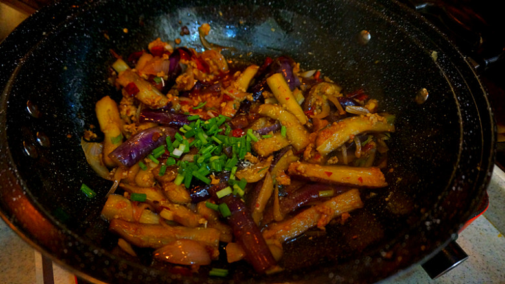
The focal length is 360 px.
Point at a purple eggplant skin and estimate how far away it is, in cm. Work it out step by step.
Pixel: (239, 224)
Endpoints: (210, 185), (270, 266)
Span in pixels = √((270 - 210)² + (266 - 185)²) = 101 px
Physical span ≈ 6.4 cm
Depth = focal length × physical span / span in pixels = 360 × 6.4 / 101 = 22.8 cm
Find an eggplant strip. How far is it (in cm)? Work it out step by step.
Pixel: (163, 234)
Endpoints: (109, 228), (219, 238)
Span in pixels = √((219 - 109)² + (238 - 228)²) = 110 px
Physical span ≈ 6.9 cm
Depth = focal length × physical span / span in pixels = 360 × 6.9 / 110 = 22.6 cm
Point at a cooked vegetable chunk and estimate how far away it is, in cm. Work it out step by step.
Pixel: (350, 130)
Endpoints: (315, 142), (393, 116)
Span in pixels = √((393 - 315)² + (142 - 116)²) = 82 px
Physical span ≈ 6.3 cm
Depth = focal length × physical span / span in pixels = 360 × 6.3 / 82 = 27.7 cm
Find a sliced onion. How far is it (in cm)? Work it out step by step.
Pixel: (184, 253)
Endpoints: (154, 251), (210, 256)
Span in pixels = √((210 - 154)² + (256 - 251)²) = 56 px
Physical span ≈ 3.3 cm
Depth = focal length × physical span / span in pixels = 360 × 3.3 / 56 = 21.2 cm
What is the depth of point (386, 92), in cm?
30.0
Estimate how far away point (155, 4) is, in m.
0.32
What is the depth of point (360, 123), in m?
0.28
